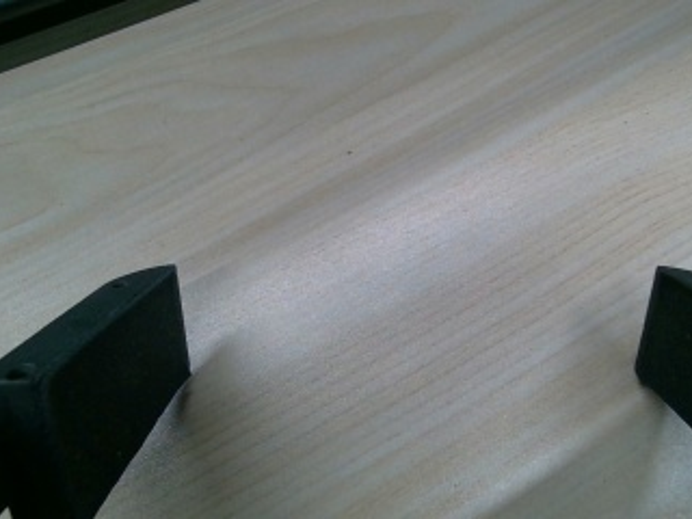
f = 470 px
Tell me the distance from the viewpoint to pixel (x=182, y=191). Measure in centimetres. ~17.3 centimetres
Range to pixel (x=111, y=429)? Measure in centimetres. ~7.5 centimetres
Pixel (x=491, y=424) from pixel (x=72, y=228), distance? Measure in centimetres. ~15.3 centimetres
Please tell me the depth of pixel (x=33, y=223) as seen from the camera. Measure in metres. ~0.170 metres
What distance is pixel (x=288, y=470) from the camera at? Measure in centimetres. ~12.7 centimetres
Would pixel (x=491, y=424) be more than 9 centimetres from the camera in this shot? yes
